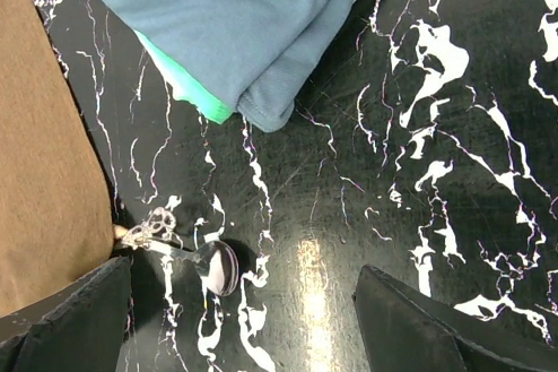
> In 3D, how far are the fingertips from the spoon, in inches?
It measures 5.9 inches.
